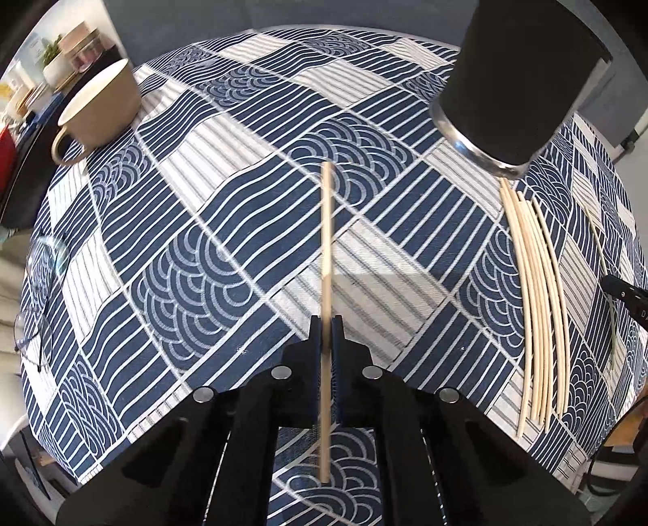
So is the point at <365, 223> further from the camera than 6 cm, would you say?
yes
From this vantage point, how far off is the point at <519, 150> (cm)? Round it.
14 cm
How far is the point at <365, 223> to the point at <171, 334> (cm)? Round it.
13 cm
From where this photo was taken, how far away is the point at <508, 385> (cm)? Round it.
12 cm
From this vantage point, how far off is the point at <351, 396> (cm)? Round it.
7 cm
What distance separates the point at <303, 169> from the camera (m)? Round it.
0.16 m
